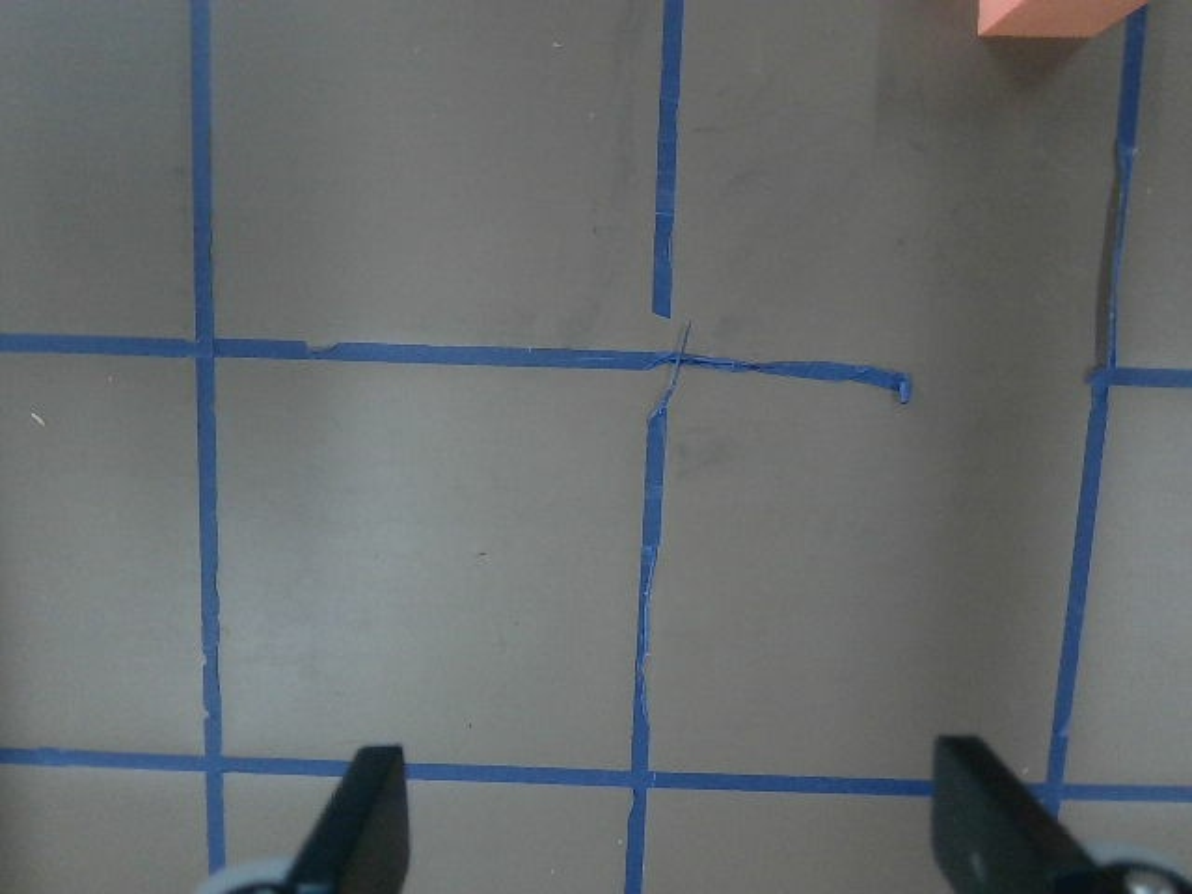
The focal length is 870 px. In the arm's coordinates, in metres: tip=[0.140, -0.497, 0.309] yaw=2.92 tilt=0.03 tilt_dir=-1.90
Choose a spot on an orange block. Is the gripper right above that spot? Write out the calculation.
Orange block: at (1015, 27)
Going straight down, the gripper lands at: (625, 515)
Gap right in the image ≈ 0.198 m
Gap up in the image ≈ 0.242 m
Image right, in the arm's axes = (cos(yaw), sin(yaw)) = (cos(2.92), sin(2.92)) = (-0.976, 0.220)
Image up, in the arm's axes = (-sin(yaw), cos(yaw)) = (-0.220, -0.976)
Move = gap right × image right + gap up × image up = 0.198 × (-0.976, 0.220) + 0.242 × (-0.220, -0.976) = (-0.246, -0.193) m
Target = tip + move = (0.140, -0.497) + (-0.246, -0.193) = (-0.106, -0.690) m
Length of the move = √((-0.246)² + (-0.193)²) = 0.313 m
Lined up (within 0.02 m)? 0.313 ≥ 0.02, so no
